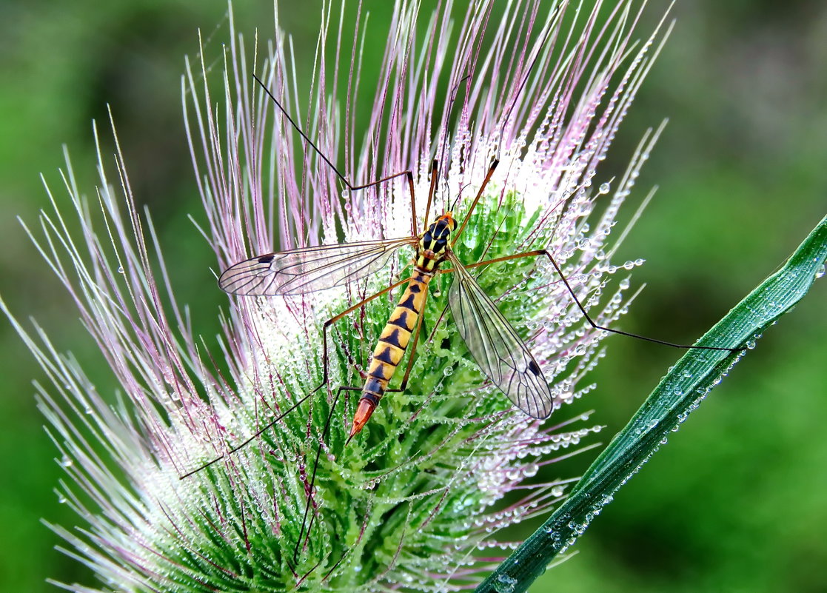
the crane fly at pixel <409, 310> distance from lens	8.5 centimetres.
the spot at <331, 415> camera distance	8.8 centimetres.
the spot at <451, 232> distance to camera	8.8 centimetres.
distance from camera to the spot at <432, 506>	9.2 centimetres.
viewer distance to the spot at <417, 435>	9.0 centimetres.
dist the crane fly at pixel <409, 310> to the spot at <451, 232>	0.7 centimetres.
